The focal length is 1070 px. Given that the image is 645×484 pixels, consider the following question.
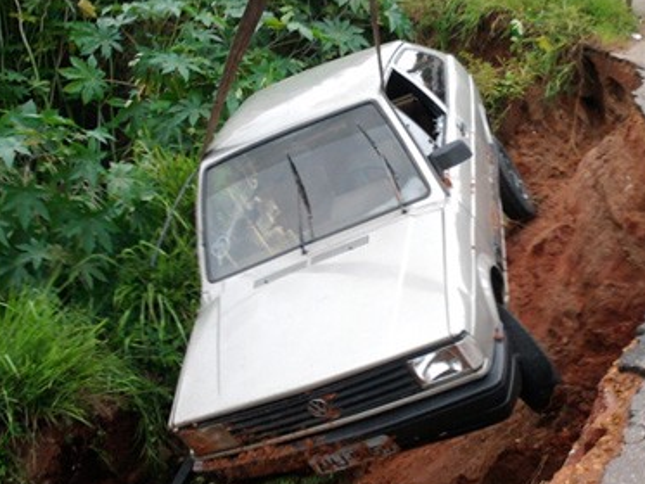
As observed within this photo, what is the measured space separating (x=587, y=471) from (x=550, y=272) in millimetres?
3528

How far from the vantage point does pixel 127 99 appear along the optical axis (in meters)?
10.00

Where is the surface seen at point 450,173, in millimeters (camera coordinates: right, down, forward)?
(702, -374, 5823)

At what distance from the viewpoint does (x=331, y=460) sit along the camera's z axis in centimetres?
481

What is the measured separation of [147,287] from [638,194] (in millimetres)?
3321

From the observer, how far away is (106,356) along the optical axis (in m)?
6.28

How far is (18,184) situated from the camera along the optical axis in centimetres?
720

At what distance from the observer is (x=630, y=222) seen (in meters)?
6.97

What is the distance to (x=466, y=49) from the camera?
34.7ft

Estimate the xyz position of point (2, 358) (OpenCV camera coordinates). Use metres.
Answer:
(-1.68, 0.62, 5.70)

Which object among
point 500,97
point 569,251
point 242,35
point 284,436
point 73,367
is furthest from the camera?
point 500,97

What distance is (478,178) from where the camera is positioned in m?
6.21

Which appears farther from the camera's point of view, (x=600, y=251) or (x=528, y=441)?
(x=600, y=251)

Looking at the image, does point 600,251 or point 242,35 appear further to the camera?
point 600,251

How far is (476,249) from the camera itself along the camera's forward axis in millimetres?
5292

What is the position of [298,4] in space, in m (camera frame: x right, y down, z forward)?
(-0.23, -2.30, 10.41)

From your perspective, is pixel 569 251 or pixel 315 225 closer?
pixel 315 225

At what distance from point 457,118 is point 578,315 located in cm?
145

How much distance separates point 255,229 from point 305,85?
1.59 metres

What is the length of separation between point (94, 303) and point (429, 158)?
2560 millimetres

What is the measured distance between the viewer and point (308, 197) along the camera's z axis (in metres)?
5.74

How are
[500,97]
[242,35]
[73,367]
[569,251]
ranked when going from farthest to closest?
[500,97] > [569,251] > [73,367] > [242,35]

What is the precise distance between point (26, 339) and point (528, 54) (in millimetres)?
5601
